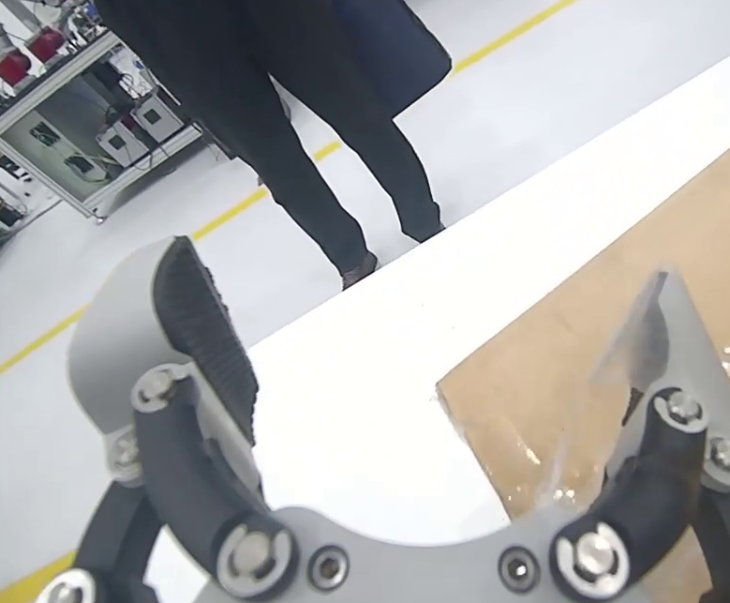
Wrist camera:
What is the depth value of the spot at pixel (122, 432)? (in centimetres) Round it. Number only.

9

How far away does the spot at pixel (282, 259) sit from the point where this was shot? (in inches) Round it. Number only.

71

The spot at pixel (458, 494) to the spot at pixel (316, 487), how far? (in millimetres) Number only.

144

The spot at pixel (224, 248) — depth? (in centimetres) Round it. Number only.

211

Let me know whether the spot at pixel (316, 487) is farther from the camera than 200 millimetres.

Yes

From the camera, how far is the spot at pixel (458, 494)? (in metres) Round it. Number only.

0.37

